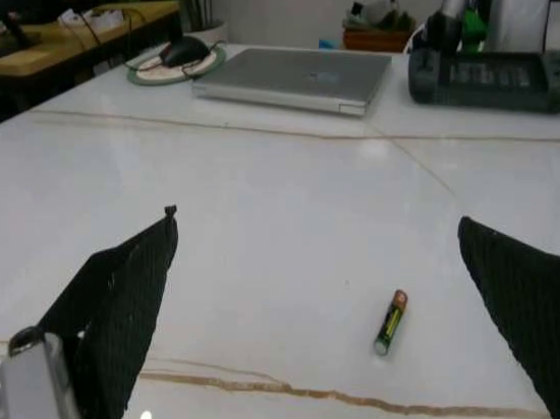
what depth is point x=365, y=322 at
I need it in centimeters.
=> Roughly 23.6 cm.
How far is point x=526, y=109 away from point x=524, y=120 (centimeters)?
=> That's roughly 1.5 cm.
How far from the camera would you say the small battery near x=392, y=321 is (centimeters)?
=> Estimated at 22.5 cm.
